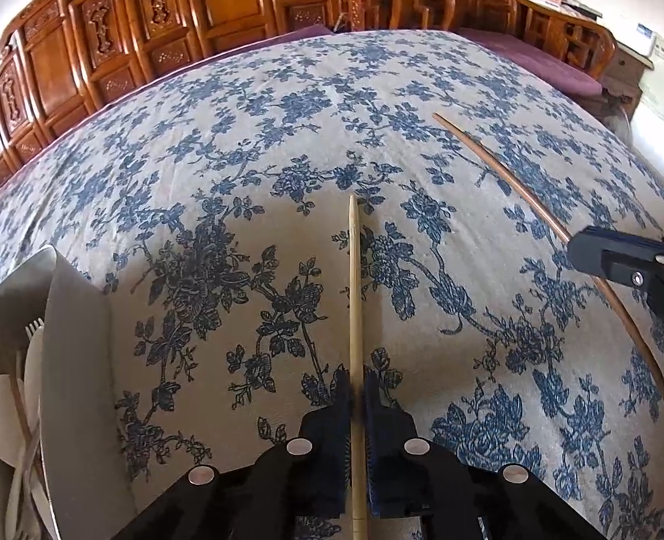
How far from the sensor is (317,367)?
0.131 meters

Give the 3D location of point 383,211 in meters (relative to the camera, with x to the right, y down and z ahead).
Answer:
(0.029, -0.034, 0.178)

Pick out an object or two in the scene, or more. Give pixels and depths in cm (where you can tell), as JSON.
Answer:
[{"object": "pale fork", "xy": [23, 522]}, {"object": "white utensil holder", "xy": [74, 394]}, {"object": "pale bamboo chopstick", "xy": [354, 291], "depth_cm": 14.6}]

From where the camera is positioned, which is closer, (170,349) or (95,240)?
(170,349)

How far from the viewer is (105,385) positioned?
126mm

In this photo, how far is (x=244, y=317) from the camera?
148 mm

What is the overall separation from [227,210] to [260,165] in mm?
47

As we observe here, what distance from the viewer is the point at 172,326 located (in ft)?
0.488

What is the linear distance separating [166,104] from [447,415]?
44.5cm

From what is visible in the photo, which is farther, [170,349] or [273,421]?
[170,349]

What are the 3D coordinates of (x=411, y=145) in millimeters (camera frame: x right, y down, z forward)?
(57, -94, 217)

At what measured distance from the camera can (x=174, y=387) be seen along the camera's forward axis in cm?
13.1

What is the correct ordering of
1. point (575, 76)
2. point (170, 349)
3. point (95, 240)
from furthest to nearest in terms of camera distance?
1. point (575, 76)
2. point (95, 240)
3. point (170, 349)

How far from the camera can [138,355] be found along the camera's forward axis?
14.1 cm

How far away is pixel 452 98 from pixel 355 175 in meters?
0.163

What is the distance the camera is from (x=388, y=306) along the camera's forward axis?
0.144m

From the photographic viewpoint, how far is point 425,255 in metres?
0.158

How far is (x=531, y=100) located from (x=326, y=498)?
40.5 centimetres
